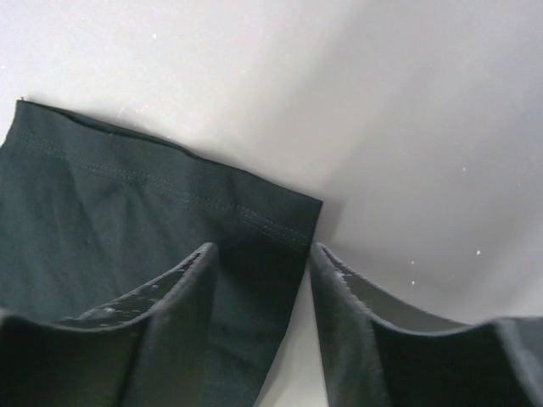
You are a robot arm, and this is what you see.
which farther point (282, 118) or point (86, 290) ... point (86, 290)
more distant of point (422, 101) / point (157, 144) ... point (157, 144)
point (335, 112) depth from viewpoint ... 5.5 inches
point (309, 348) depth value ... 6.1 inches
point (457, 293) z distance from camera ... 5.4 inches
